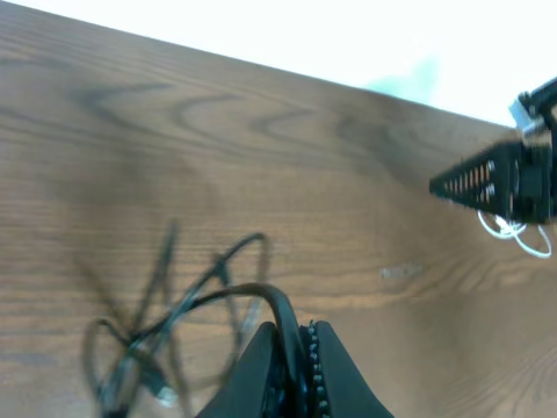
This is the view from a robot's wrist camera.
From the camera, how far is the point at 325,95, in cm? 57.5 cm or so.
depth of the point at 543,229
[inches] Roughly 30.0 in.
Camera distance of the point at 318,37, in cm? Approximately 50.2 cm.
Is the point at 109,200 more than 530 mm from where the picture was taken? No
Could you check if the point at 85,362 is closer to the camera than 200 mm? No
